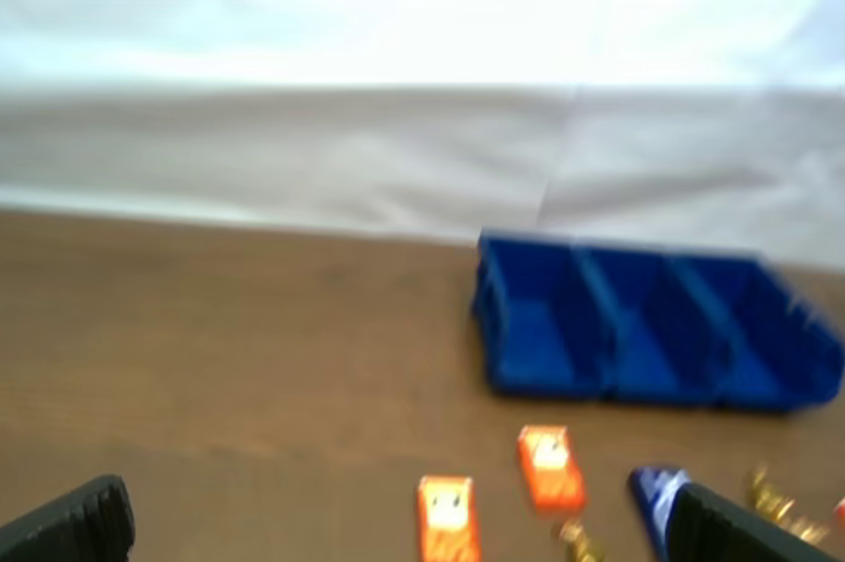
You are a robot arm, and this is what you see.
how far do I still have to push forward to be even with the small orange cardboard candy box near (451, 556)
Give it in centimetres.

18.1 cm.

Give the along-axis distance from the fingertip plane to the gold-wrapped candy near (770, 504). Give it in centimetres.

25.1 cm.

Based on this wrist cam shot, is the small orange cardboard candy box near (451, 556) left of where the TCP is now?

No.

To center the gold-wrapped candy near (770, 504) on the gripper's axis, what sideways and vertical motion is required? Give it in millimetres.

271 mm right; 241 mm down.

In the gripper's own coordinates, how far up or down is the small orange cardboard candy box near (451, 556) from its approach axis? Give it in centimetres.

22.8 cm down.

